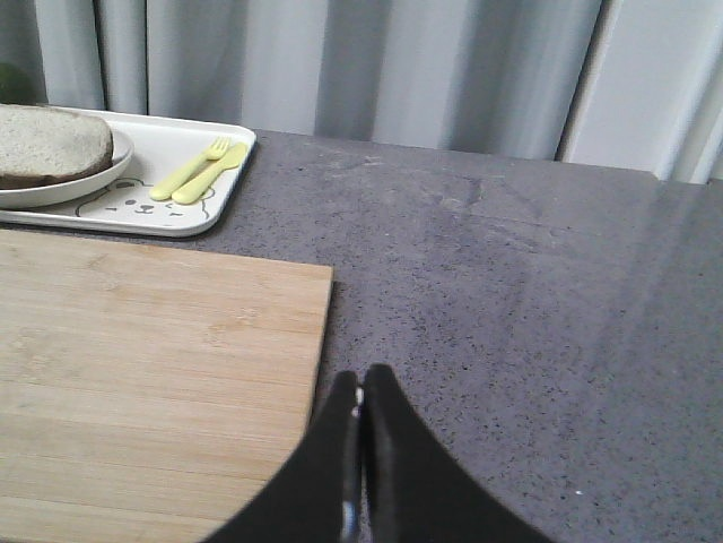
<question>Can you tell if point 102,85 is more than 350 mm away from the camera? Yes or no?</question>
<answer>yes</answer>
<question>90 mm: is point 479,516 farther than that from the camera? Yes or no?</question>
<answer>no</answer>
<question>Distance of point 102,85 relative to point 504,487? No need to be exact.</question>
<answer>~693 mm</answer>
